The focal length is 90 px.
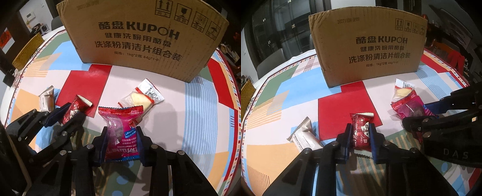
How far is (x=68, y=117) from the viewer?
0.405ft

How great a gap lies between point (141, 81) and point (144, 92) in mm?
26

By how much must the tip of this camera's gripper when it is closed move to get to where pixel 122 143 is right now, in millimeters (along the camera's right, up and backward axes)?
(0, -11, 24)

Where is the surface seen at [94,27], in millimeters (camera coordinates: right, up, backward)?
(-38, 105, -92)

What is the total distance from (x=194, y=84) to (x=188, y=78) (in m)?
0.03

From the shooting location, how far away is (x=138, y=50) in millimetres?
119

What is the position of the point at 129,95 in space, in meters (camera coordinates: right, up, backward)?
(0.011, 0.013, -0.139)

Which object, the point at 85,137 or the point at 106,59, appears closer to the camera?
the point at 85,137

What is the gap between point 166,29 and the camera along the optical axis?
72 millimetres

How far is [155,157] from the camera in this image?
0.07 metres

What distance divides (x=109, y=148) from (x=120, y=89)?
0.09m

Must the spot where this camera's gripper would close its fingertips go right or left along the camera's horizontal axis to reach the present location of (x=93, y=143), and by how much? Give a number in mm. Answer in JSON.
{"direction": "left", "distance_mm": 30}

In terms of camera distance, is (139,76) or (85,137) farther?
(139,76)

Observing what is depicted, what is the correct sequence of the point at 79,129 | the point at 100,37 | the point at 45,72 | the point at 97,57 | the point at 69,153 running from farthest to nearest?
the point at 45,72
the point at 97,57
the point at 79,129
the point at 100,37
the point at 69,153

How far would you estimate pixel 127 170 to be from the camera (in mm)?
107

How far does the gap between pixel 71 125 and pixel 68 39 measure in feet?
1.18

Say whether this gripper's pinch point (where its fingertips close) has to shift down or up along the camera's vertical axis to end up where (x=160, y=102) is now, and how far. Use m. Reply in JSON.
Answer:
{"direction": "up", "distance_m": 0.038}

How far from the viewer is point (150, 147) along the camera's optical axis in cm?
7.5

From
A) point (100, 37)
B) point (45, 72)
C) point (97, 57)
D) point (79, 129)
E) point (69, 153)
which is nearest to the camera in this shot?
point (69, 153)

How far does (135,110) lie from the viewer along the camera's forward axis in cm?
11.2

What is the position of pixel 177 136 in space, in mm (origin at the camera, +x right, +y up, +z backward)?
(85, -49, -117)

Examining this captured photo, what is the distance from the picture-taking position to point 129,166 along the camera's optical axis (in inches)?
4.29

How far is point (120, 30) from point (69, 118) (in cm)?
14.3

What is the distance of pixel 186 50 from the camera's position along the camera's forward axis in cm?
8.4

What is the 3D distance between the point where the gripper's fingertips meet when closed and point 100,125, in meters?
0.03

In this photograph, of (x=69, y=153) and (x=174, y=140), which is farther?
(x=174, y=140)
